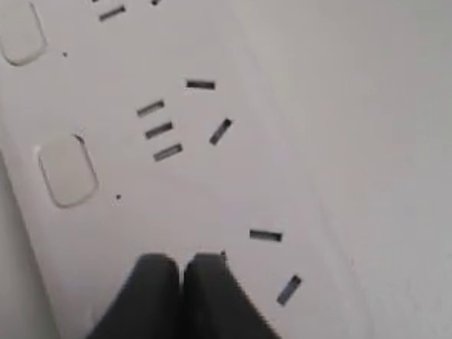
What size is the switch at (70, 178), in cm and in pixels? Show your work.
True size ≈ 1.8 cm
Edge pixels: (58, 140), (78, 203)
Size in pixels = √((78 − 58)² + (203 − 140)²) = 66 px
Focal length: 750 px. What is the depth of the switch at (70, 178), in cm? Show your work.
Distance = focal length × true size ÷ size in pixels = 750 × 1.8 ÷ 66 = 20.5 cm
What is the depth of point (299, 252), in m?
0.18
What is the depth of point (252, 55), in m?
0.20
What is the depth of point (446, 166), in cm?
20.7
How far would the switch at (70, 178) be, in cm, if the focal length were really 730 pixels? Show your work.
Distance = focal length × true size ÷ size in pixels = 730 × 1.8 ÷ 66 = 19.9 cm
